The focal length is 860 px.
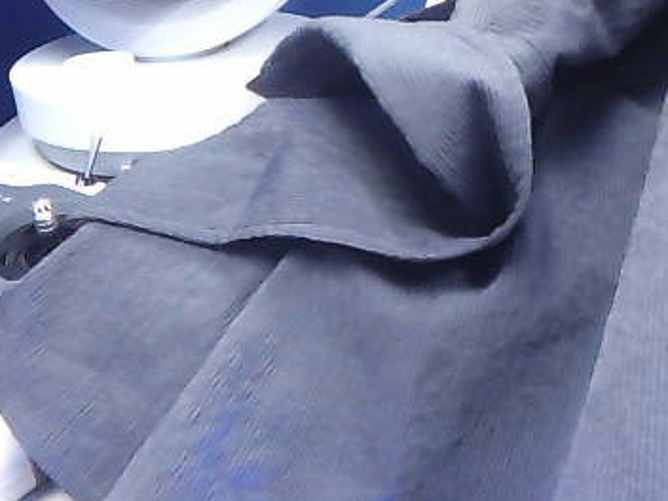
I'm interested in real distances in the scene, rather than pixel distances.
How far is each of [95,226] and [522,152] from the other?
0.477 ft

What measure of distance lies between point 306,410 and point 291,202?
0.071 metres

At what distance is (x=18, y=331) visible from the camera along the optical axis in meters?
0.287

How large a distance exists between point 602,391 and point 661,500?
1.02 inches

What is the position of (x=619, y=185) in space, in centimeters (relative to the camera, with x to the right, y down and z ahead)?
(8.9, -2.0, 26.0)

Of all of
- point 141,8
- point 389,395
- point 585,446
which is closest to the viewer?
point 585,446

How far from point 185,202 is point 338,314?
75mm

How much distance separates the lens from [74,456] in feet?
0.876

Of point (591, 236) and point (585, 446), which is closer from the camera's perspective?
point (585, 446)

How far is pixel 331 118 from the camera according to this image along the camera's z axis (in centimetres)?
29.6

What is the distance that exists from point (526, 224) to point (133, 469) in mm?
126

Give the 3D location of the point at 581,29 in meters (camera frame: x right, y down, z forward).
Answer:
(0.074, -0.066, 0.249)

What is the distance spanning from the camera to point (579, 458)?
0.623 ft

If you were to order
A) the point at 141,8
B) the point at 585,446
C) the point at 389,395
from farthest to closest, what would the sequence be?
the point at 141,8
the point at 389,395
the point at 585,446

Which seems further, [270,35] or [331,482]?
[270,35]

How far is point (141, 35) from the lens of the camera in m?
0.527

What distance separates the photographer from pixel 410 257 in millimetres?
248

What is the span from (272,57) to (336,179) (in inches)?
2.45

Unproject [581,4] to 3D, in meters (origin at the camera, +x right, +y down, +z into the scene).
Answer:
(0.073, -0.073, 0.247)

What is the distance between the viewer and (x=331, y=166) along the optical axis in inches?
11.07

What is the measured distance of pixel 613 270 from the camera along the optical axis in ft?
0.814

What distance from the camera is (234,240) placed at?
0.895ft

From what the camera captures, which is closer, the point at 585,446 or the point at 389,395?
the point at 585,446
